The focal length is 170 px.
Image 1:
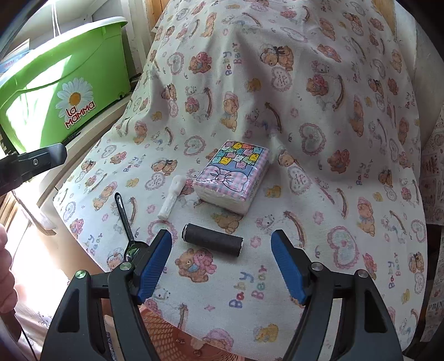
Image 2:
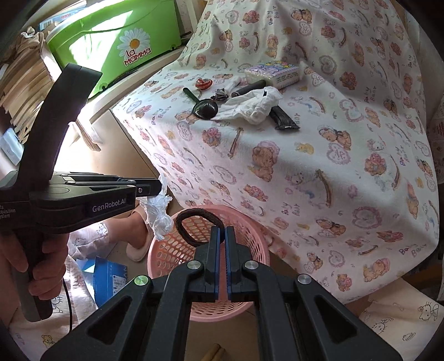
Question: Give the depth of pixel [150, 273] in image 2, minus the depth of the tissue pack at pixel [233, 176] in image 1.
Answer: 14.6 centimeters

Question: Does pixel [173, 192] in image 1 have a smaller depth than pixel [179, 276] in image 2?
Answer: No

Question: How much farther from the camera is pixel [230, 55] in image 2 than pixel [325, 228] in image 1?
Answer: 15.1 centimeters

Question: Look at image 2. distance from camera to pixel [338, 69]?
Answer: 17.0 centimeters

